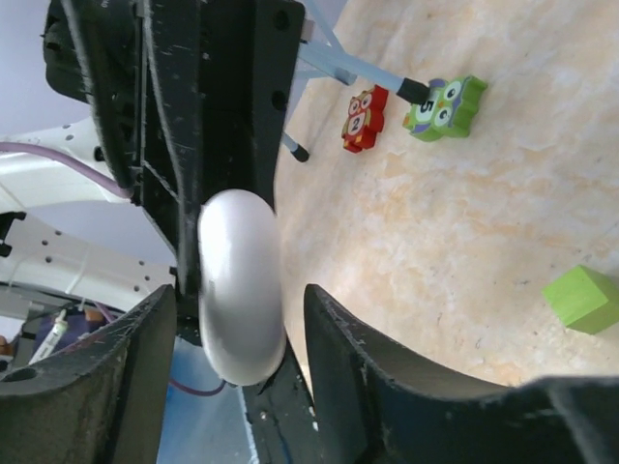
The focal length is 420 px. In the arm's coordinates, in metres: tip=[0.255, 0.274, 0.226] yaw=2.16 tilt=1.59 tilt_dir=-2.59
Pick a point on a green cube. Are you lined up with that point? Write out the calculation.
Green cube: at (588, 304)
Where the gripper would land if lowered straight down: (240, 292)
Error right in the picture ≈ 0.037 m
Error up in the picture ≈ 0.032 m, ignoring height (the point only appears below the landing spot because of the viewpoint)
Picture right, in the arm's axes = (cos(yaw), sin(yaw)) = (cos(2.16), sin(2.16)) = (-0.556, 0.831)
Picture up, in the arm's axes = (-sin(yaw), cos(yaw)) = (-0.831, -0.556)
Move = error right × picture right + error up × picture up = 0.037 × (-0.556, 0.831) + 0.032 × (-0.831, -0.556) = (-0.047, 0.013) m
Target = tip + move = (0.255, 0.274) + (-0.047, 0.013) = (0.208, 0.287) m
Length of the move = √((-0.047)² + 0.013²) = 0.049 m
Lined up (within 0.02 m)? 0.049 ≥ 0.02, so no
